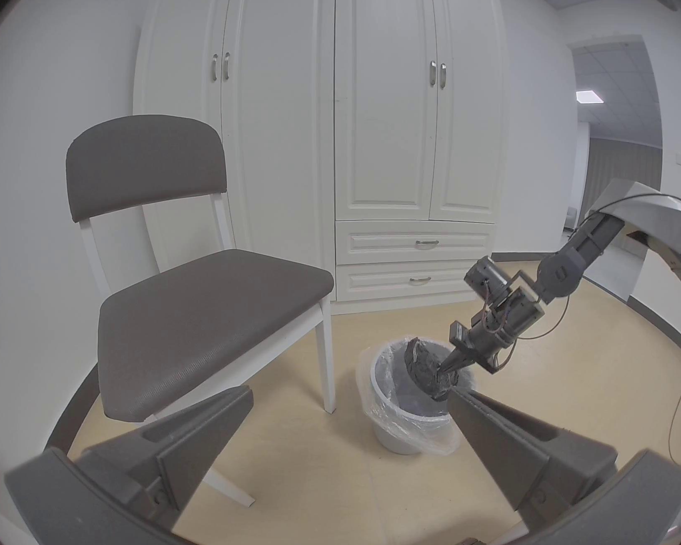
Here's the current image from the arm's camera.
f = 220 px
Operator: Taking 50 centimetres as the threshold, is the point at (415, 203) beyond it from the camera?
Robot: Yep.
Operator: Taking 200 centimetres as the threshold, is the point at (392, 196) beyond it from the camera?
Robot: Nope.
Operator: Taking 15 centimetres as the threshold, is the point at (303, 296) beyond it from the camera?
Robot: Yep.
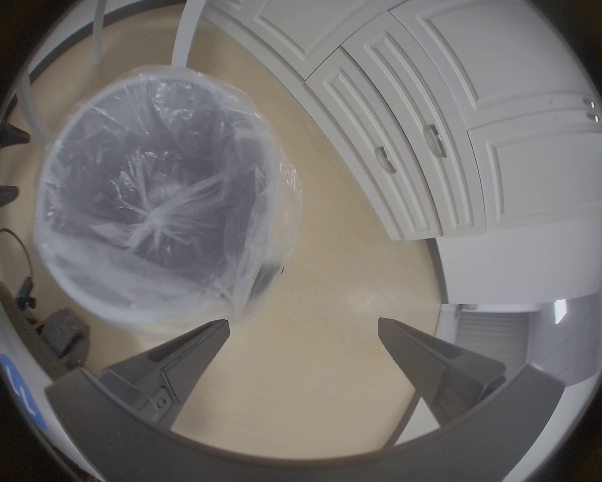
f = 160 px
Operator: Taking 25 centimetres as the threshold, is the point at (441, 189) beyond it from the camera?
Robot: Yep.
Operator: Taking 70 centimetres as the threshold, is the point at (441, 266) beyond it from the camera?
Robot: Yep.
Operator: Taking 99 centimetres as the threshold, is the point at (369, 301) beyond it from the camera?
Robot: Nope.
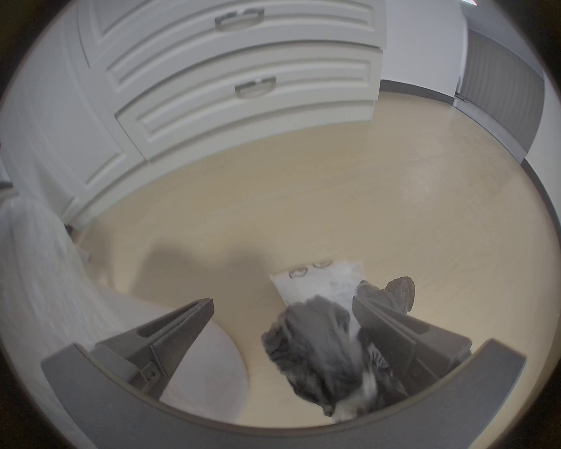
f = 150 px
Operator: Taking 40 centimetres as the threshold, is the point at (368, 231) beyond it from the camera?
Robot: Nope.
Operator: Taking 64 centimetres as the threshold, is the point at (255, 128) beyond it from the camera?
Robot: Nope.
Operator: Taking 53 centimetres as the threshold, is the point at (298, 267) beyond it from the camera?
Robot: Nope.
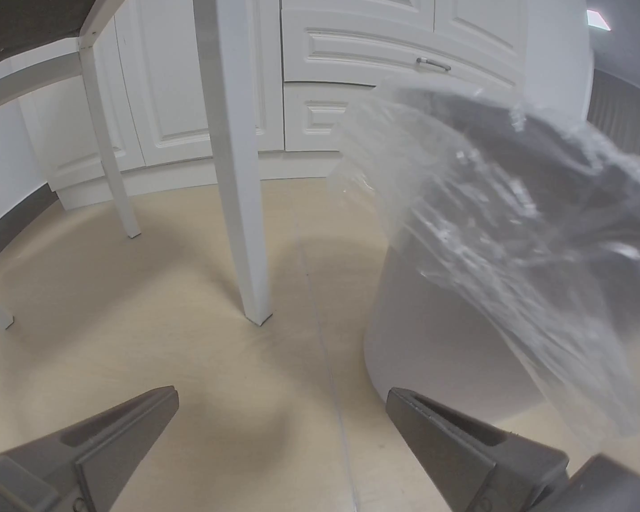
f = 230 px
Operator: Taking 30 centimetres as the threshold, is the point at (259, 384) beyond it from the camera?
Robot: Nope.
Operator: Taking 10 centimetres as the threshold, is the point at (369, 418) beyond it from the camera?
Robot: Yep.
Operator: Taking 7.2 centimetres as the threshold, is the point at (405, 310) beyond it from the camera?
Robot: Yep.
